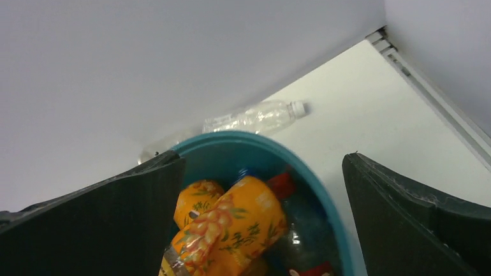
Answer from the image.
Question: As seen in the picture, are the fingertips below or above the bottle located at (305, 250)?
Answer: above

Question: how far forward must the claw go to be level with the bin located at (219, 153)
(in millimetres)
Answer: 78

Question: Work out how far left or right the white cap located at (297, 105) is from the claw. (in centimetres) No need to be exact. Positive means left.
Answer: -6

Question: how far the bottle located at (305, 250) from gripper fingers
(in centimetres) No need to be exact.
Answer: 12

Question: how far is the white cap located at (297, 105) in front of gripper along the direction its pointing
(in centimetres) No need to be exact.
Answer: 30

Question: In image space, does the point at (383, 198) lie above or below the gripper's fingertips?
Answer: below

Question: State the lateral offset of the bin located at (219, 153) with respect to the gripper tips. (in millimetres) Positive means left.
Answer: +48

